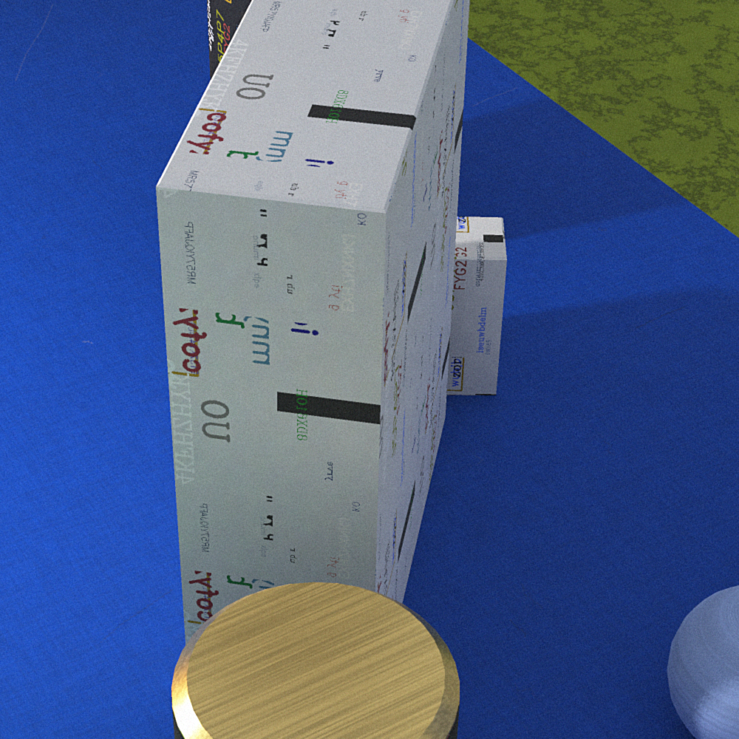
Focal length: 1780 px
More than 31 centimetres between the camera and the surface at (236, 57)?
Yes.

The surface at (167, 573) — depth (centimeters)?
63.8 centimetres.

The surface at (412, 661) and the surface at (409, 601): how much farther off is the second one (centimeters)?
Roughly 17.0 centimetres farther from the camera.

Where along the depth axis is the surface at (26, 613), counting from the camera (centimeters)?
It's about 62.1 centimetres away.

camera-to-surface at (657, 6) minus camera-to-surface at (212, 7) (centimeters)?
184.0 centimetres more distance.

